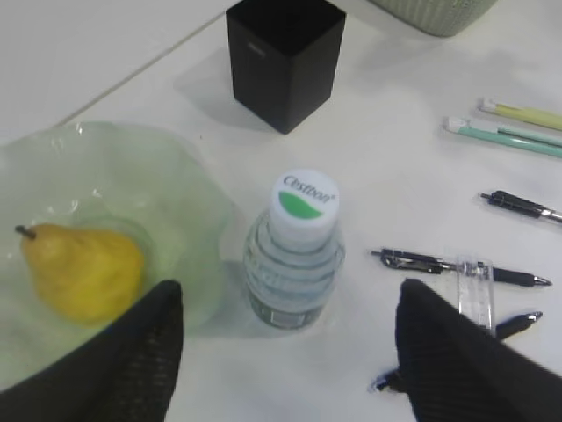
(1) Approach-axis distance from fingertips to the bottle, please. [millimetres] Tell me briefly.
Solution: 86 mm along the approach axis.
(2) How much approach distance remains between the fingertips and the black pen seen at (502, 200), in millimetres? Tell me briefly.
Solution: About 258 mm along the axis.
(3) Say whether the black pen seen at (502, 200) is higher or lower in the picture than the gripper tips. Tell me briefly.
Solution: The black pen seen at (502, 200) is higher in the picture.
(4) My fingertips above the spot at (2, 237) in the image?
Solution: No.
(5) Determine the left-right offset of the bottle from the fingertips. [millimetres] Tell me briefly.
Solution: Roughly 3 mm to the right.
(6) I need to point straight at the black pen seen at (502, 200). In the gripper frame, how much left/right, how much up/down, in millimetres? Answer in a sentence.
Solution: Move the gripper 192 mm to the right and 68 mm down.
